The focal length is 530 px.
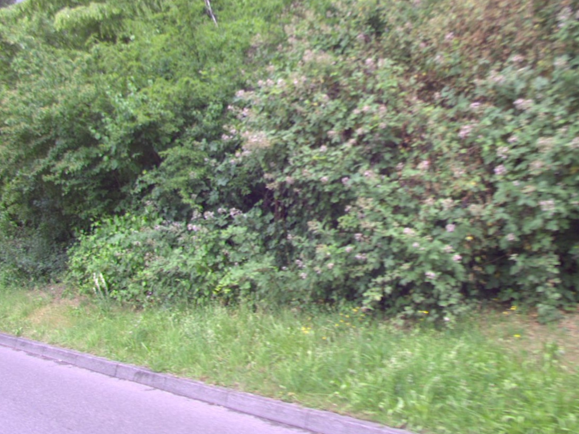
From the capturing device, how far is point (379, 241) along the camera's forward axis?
18.7 feet

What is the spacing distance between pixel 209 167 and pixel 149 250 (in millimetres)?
1619

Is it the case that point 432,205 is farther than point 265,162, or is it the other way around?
point 265,162

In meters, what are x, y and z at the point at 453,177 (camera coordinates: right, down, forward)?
(1.74, -0.41, 5.57)

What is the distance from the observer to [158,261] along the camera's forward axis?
26.9ft

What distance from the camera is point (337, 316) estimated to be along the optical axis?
6.37m

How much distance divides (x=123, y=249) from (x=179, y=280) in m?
1.63

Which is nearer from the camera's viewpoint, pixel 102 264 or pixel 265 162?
pixel 265 162

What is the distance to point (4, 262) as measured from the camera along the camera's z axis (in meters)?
13.5

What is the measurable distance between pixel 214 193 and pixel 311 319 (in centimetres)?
287

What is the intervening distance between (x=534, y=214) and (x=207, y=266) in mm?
4424

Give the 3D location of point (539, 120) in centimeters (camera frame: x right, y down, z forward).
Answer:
(259, -96, 544)

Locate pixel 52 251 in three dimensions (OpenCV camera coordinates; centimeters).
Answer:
(-609, 88, 1375)

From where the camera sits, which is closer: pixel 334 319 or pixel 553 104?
pixel 553 104

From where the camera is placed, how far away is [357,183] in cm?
609

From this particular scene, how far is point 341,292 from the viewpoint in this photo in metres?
6.31

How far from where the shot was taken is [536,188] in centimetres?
499

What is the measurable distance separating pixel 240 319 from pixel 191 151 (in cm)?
297

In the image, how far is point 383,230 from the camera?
5572mm

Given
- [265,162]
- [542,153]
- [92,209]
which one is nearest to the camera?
[542,153]

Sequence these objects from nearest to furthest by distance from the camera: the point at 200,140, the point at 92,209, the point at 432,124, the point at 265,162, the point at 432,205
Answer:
the point at 432,205 → the point at 432,124 → the point at 265,162 → the point at 200,140 → the point at 92,209

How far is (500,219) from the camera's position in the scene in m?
5.34

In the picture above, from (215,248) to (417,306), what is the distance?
3.46 m
